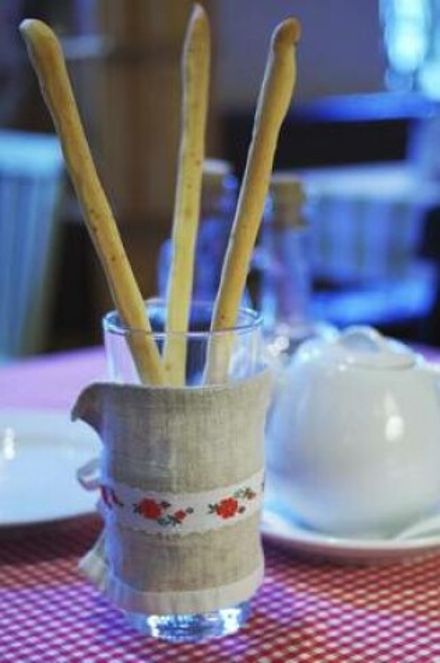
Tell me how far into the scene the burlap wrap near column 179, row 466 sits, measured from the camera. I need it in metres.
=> The camera is 0.682 metres from the burlap wrap near column 179, row 466.
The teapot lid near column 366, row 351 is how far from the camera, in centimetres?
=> Its depth is about 80.4 centimetres.
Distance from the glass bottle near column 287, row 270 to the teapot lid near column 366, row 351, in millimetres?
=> About 282 millimetres apart.
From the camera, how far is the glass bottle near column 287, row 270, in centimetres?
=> Around 108.1 centimetres.
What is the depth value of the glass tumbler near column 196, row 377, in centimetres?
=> Estimated at 70.8 centimetres.
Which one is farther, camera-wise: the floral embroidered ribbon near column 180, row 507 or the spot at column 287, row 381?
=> Farther: the spot at column 287, row 381
